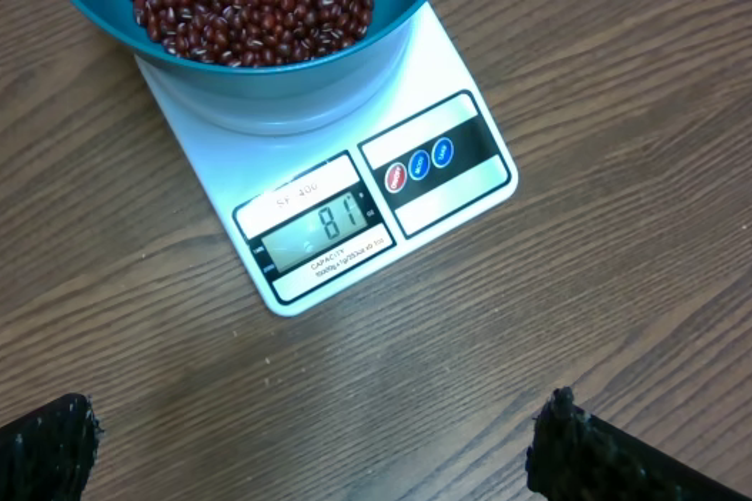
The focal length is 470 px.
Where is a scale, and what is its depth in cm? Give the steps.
Pixel: (344, 170)
Endpoints: (207, 193), (460, 58)
Apparent span = √((460 - 207)² + (193 - 58)²) = 287 px
Physical span ≈ 15.0 cm
Depth = focal length · physical span / apparent span = 470 · 15.0 / 287 = 24.6 cm
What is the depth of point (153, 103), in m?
0.26
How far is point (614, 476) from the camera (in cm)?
7.2
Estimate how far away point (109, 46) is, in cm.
25.7
